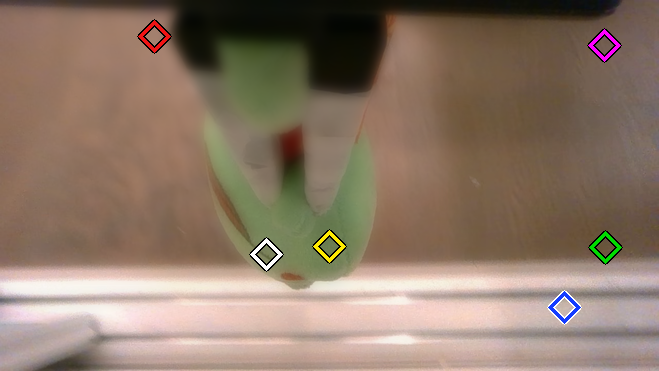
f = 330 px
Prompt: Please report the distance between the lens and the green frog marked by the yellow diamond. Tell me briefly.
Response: Its depth is about 160mm.

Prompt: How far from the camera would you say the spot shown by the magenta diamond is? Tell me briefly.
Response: About 507mm.

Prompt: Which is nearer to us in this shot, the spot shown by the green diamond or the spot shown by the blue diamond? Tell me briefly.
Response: The spot shown by the blue diamond is closer.

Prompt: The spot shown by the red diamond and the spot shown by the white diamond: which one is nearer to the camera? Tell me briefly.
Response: Looks like the spot shown by the white diamond.

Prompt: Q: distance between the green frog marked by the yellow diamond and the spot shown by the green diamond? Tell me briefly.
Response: They're about 482mm apart.

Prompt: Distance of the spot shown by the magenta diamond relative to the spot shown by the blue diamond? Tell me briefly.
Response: roughly 413mm

